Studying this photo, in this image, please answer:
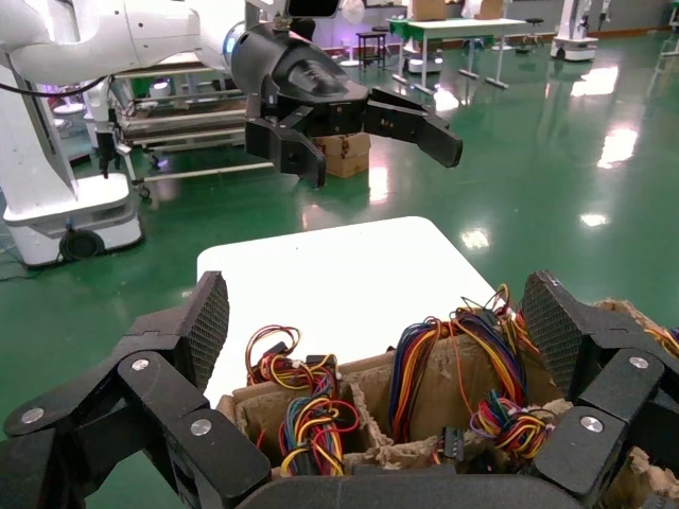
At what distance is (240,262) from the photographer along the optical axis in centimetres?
97.8

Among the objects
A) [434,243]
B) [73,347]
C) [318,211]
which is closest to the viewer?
[434,243]

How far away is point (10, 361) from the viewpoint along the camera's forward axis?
1.581m

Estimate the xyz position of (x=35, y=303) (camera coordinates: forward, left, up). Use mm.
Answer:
(1845, 1216, -198)

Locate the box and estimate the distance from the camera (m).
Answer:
[453, 383], 0.401 m

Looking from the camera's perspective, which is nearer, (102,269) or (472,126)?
(102,269)

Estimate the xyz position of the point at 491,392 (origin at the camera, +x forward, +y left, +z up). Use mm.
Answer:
(334, -111, -101)

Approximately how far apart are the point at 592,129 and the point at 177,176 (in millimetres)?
2889

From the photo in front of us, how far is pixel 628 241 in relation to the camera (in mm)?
2094

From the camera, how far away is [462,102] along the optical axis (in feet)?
13.043

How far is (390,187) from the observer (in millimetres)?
2675

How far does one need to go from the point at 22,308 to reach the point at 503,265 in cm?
197.2

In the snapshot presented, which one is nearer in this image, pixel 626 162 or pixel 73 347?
pixel 73 347

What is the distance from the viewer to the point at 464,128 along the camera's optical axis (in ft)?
11.268

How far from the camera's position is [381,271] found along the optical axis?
93.4 centimetres

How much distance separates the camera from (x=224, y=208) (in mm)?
2552

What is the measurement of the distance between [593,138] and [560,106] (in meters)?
0.744

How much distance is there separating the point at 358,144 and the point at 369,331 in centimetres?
207.6
